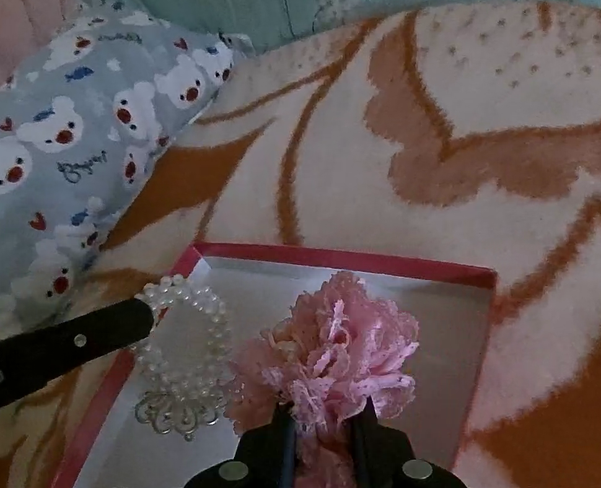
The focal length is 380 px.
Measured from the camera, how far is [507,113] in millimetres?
256

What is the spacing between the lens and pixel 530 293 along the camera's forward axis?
0.582 feet

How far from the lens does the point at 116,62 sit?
1.249 ft

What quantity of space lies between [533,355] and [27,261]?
422 mm

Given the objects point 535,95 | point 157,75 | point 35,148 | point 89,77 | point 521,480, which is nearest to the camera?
point 521,480

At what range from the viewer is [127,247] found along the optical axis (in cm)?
37.5

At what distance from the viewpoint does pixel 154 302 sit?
18.3 cm

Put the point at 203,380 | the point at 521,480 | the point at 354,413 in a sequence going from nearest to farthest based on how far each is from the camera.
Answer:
the point at 354,413 < the point at 521,480 < the point at 203,380

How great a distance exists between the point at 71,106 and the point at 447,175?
0.378 meters

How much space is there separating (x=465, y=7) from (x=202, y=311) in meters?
0.348

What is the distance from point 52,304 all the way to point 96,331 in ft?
0.903

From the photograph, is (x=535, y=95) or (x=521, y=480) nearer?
(x=521, y=480)

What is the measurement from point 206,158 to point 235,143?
3.8 centimetres

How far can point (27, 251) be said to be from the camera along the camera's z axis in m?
0.316

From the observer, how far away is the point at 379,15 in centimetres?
35.8

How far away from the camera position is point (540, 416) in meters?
0.136

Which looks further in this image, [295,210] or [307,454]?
[295,210]

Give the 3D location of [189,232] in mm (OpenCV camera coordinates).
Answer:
(-101, -12, 342)

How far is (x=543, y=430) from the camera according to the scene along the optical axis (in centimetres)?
13.2

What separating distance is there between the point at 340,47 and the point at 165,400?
1.202 feet

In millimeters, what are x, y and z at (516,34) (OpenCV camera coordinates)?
(183, -193, 264)

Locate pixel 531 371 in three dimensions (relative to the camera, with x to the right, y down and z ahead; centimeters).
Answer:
(11.0, 5.8, 15.2)

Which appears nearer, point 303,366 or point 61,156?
point 303,366
